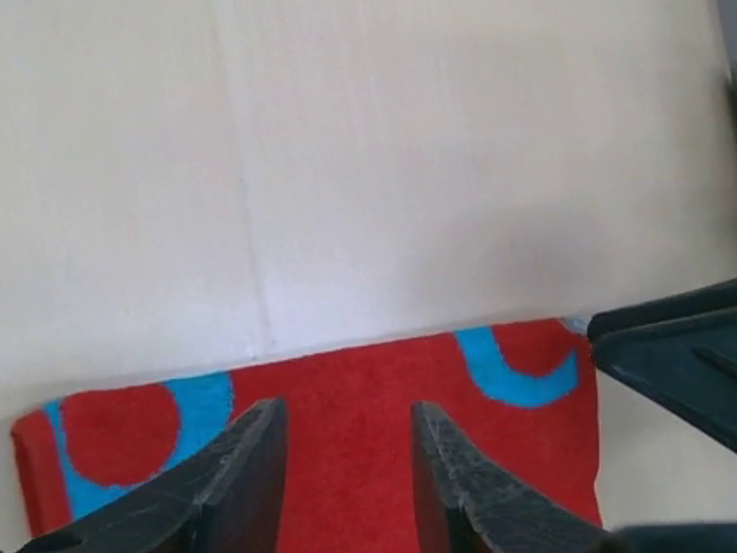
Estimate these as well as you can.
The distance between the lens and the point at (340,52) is 311 mm.
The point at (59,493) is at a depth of 214 mm.
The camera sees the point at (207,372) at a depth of 256 mm.
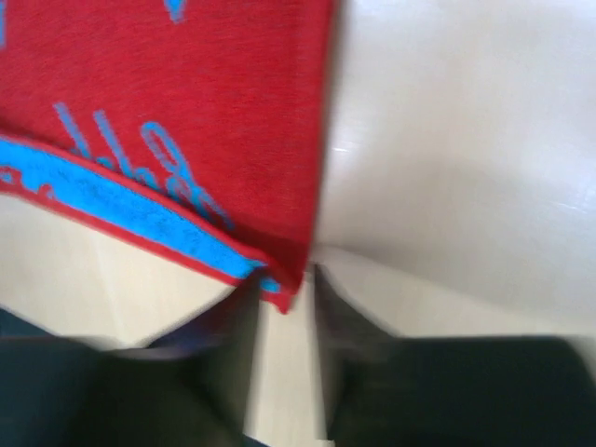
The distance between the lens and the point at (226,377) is 81 mm.
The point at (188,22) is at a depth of 145 mm.
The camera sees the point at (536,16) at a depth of 103 mm.
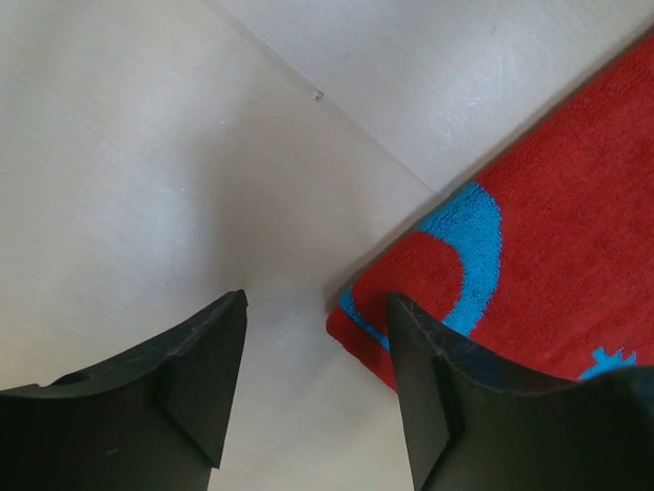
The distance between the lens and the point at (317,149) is 142 mm.
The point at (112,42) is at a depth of 124 mm.
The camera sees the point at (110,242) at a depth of 145 mm.
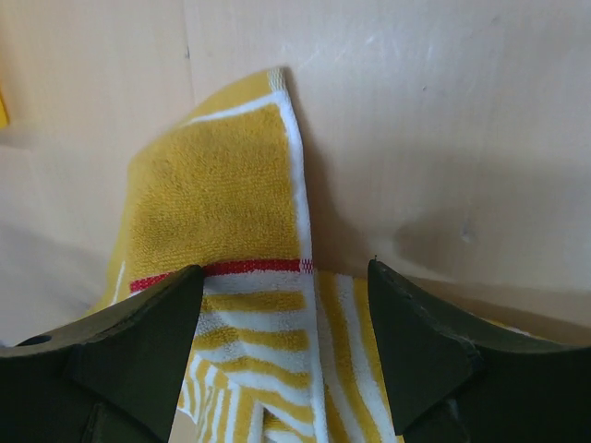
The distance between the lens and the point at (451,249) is 142 mm.
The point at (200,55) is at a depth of 172 mm.
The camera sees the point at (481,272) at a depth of 139 mm.
